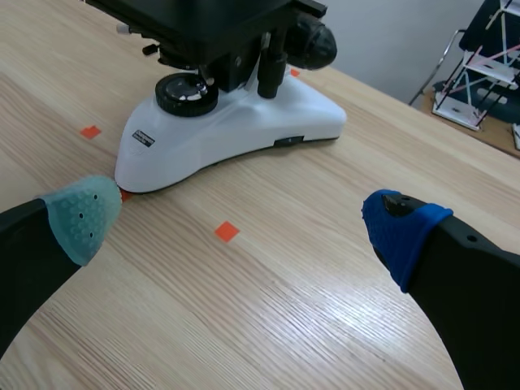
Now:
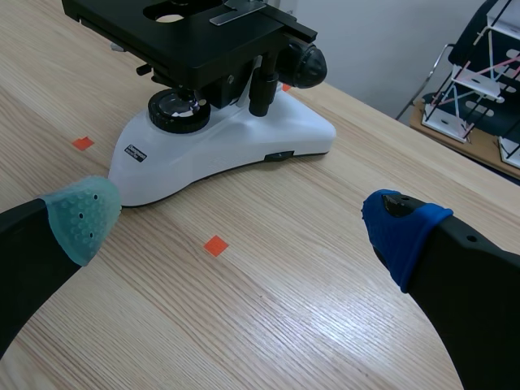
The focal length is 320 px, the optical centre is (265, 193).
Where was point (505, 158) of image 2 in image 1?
[519, 146]
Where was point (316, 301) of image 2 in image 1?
[330, 287]
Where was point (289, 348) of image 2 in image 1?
[303, 334]
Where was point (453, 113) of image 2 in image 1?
[465, 100]
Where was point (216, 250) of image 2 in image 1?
[227, 236]
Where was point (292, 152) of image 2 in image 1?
[302, 137]
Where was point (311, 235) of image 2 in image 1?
[323, 220]
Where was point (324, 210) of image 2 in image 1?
[336, 195]
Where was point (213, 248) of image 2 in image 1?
[224, 234]
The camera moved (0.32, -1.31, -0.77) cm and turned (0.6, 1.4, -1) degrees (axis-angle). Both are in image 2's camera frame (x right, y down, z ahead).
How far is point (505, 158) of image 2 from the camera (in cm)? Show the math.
Same point in image 1: (519, 146)
Lens distortion: small
Without the rotation = (519, 146) rotated by (-0.6, -1.4, 1) degrees = (507, 155)
Disparity in y = 155 - 158 = -3 px, too small to triangulate
Estimated depth ≈ 111.6 cm
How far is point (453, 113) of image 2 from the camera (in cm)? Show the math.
Same point in image 1: (465, 100)
Lens distortion: small
Without the rotation = (465, 100) rotated by (-0.6, -1.4, 1) degrees = (455, 108)
Disparity in y = 108 - 113 = -5 px, too small to triangulate
Estimated depth ≈ 126.7 cm
